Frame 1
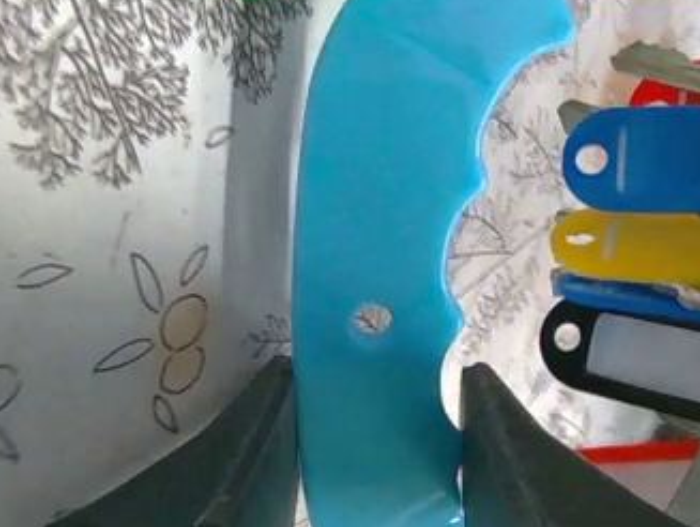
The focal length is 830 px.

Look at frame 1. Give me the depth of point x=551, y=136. 23.0 centimeters
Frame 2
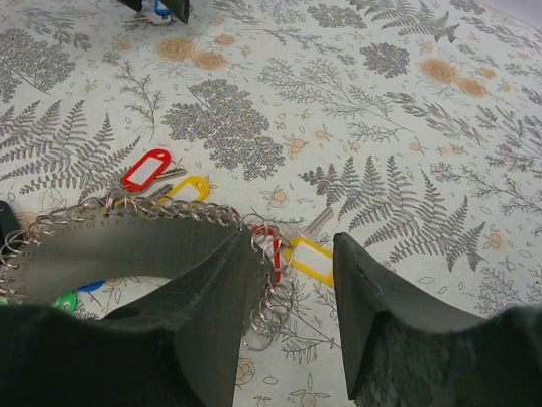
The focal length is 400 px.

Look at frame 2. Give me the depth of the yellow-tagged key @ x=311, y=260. 28.8 centimeters
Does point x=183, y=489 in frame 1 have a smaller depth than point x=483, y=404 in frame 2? no
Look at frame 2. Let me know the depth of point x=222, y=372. 9.7 centimeters
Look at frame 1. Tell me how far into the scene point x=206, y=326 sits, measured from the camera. 13.2 centimeters
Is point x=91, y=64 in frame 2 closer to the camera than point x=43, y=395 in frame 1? no
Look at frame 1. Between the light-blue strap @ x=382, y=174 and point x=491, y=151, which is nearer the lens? the light-blue strap @ x=382, y=174
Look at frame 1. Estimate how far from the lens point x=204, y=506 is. 8.4 centimeters
